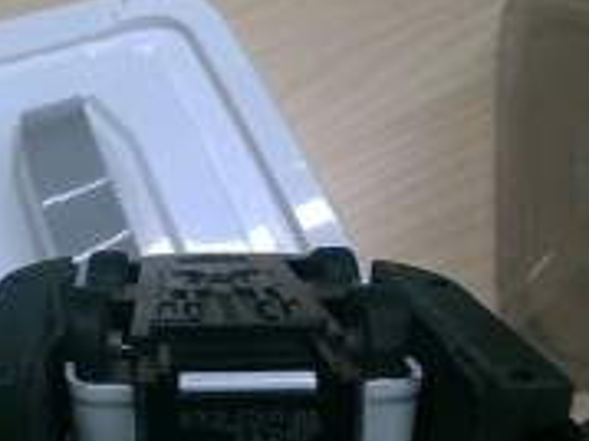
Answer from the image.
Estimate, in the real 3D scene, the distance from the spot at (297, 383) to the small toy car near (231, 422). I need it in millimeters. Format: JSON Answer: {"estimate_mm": 9}
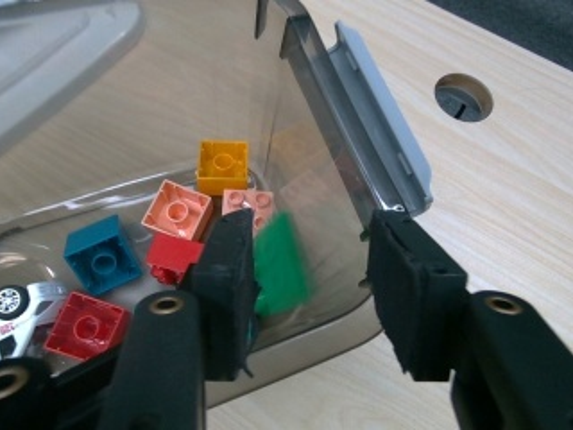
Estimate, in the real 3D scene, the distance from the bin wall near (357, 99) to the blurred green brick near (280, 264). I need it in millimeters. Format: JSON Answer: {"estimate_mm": 119}
